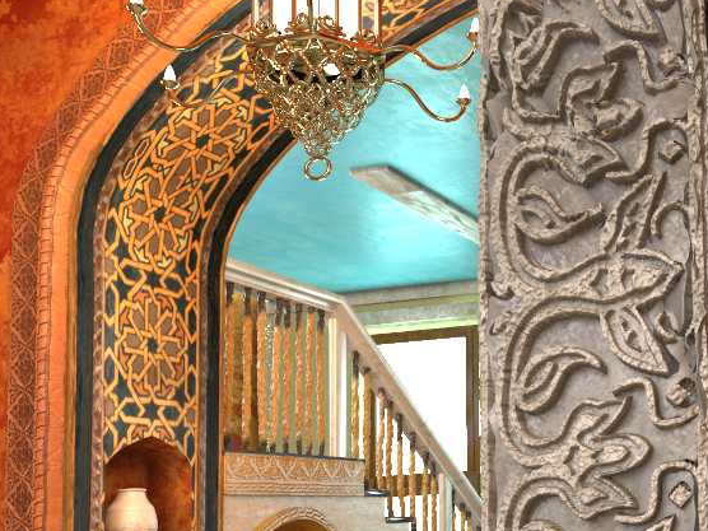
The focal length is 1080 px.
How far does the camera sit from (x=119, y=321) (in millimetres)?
6133

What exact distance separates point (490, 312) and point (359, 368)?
7312 millimetres

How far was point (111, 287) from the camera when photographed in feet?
20.1

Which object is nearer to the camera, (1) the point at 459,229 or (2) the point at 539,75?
(2) the point at 539,75

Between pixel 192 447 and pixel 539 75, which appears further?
pixel 192 447

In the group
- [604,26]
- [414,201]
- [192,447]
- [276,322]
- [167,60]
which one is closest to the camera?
[604,26]

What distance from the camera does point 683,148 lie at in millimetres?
1044

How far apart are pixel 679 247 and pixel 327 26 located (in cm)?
318

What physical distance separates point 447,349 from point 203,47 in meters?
8.17

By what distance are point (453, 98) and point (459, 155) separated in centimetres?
120

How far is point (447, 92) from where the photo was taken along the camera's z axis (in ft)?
25.9

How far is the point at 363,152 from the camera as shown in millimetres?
9176

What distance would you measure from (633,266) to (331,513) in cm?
671

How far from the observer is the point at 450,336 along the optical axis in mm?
13679

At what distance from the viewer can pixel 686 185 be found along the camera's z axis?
3.37 ft

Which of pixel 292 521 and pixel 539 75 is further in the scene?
pixel 292 521

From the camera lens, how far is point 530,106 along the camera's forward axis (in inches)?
44.9

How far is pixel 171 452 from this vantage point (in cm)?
639

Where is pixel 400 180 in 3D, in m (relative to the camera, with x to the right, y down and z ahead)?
(0.37, -0.72, 9.69)

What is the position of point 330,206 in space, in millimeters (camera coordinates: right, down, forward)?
(-205, -523, 10688)

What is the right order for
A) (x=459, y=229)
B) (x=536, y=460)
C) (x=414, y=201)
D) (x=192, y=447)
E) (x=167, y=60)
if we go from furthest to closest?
1. (x=459, y=229)
2. (x=414, y=201)
3. (x=192, y=447)
4. (x=167, y=60)
5. (x=536, y=460)

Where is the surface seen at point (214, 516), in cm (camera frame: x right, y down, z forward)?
(-75, 141, 652)

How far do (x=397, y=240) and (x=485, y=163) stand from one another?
34.9 ft
